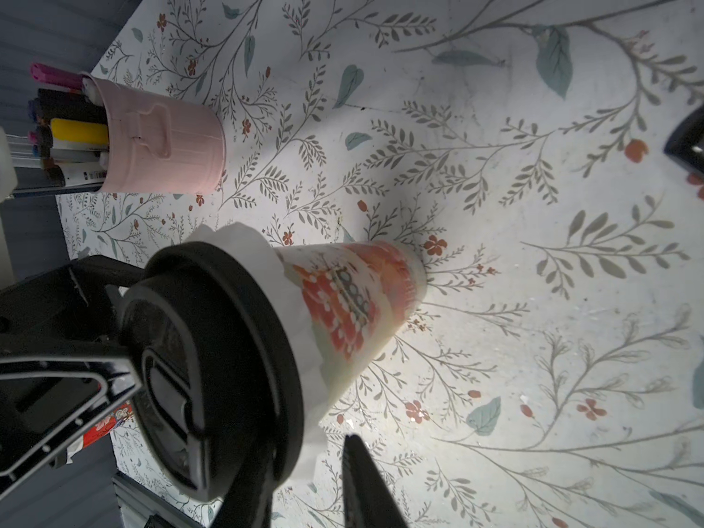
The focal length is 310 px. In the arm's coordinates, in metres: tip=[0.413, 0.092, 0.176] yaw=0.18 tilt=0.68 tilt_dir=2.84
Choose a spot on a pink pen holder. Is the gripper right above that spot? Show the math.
Pink pen holder: at (166, 135)
Going straight down, the gripper lands at: (449, 317)
Gap right in the image: about -0.238 m
Gap up in the image: about 0.135 m
Image right, in the arm's axes = (cos(yaw), sin(yaw)) = (cos(0.18), sin(0.18)) = (0.984, 0.179)
Image up, in the arm's axes = (-sin(yaw), cos(yaw)) = (-0.179, 0.984)
Move = gap right * image right + gap up * image up = -0.238 * (0.984, 0.179) + 0.135 * (-0.179, 0.984) = (-0.258, 0.090) m
New position = tip + move = (0.413, 0.092) + (-0.258, 0.090) = (0.155, 0.182) m
Distance to move = sqrt((-0.258)^2 + 0.090^2) = 0.273 m
Lined up (within 0.02 m)? 0.273 >= 0.02, so no
